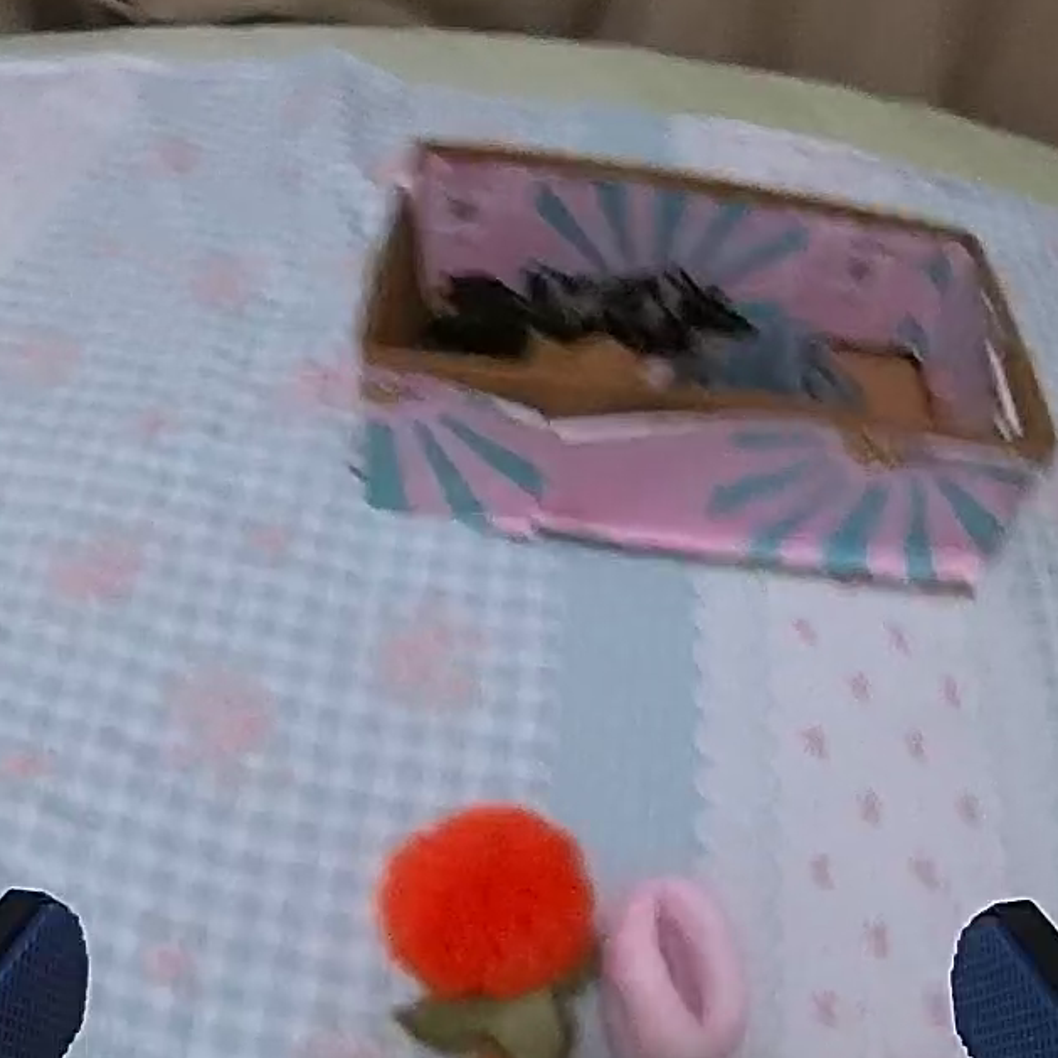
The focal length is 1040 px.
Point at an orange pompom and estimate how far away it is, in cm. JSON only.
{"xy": [490, 905], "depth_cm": 35.6}
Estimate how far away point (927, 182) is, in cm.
73.1
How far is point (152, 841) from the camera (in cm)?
38.7
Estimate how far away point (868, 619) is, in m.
0.49
